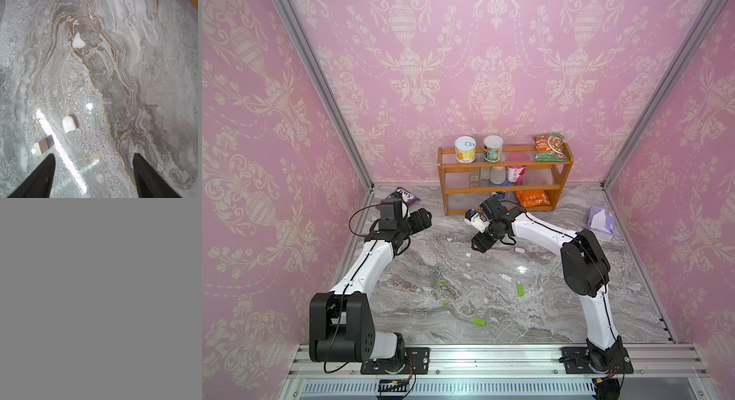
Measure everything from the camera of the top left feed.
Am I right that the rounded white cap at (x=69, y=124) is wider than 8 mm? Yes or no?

Yes.

